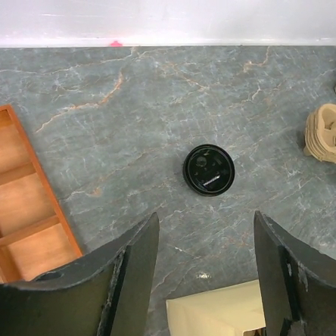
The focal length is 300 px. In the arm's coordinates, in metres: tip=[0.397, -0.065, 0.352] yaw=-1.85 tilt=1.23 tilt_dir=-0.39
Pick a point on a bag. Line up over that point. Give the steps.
Bag: at (219, 325)
Going straight down, the gripper lands at: (141, 263)
Error right in the picture ~ 0.049 m
Error up in the picture ~ -0.064 m
Picture right, in the arm's axes = (cos(yaw), sin(yaw)) = (cos(-1.85), sin(-1.85)) = (-0.276, -0.961)
Picture up, in the arm's axes = (-sin(yaw), cos(yaw)) = (0.961, -0.276)
Move = error right * picture right + error up * picture up = 0.049 * (-0.276, -0.961) + (-0.064) * (0.961, -0.276) = (-0.075, -0.029) m
Target = tip + move = (0.397, -0.065) + (-0.075, -0.029) = (0.322, -0.094) m
Distance to move = sqrt((-0.075)**2 + (-0.029)**2) = 0.080 m
Lined up before the move (within 0.02 m)? 0.080 >= 0.02, so no
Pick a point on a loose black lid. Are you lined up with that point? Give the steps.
Loose black lid: at (208, 169)
Going straight down, the gripper lands at: (141, 263)
Error right in the picture ~ 0.103 m
Error up in the picture ~ 0.161 m
Picture right, in the arm's axes = (cos(yaw), sin(yaw)) = (cos(-1.85), sin(-1.85)) = (-0.276, -0.961)
Picture up, in the arm's axes = (-sin(yaw), cos(yaw)) = (0.961, -0.276)
Move = error right * picture right + error up * picture up = 0.103 * (-0.276, -0.961) + 0.161 * (0.961, -0.276) = (0.126, -0.143) m
Target = tip + move = (0.397, -0.065) + (0.126, -0.143) = (0.523, -0.208) m
Distance to move = sqrt(0.126**2 + (-0.143)**2) = 0.191 m
Lined up (within 0.02 m)? 0.191 >= 0.02, so no
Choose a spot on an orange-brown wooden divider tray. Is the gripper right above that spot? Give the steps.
Orange-brown wooden divider tray: at (8, 197)
Going straight down, the gripper lands at: (141, 263)
Error right in the picture ~ -0.194 m
Error up in the picture ~ 0.087 m
Picture right, in the arm's axes = (cos(yaw), sin(yaw)) = (cos(-1.85), sin(-1.85)) = (-0.276, -0.961)
Picture up, in the arm's axes = (-sin(yaw), cos(yaw)) = (0.961, -0.276)
Move = error right * picture right + error up * picture up = -0.194 * (-0.276, -0.961) + 0.087 * (0.961, -0.276) = (0.137, 0.162) m
Target = tip + move = (0.397, -0.065) + (0.137, 0.162) = (0.534, 0.097) m
Distance to move = sqrt(0.137**2 + 0.162**2) = 0.212 m
Lined up (within 0.02 m)? 0.212 >= 0.02, so no
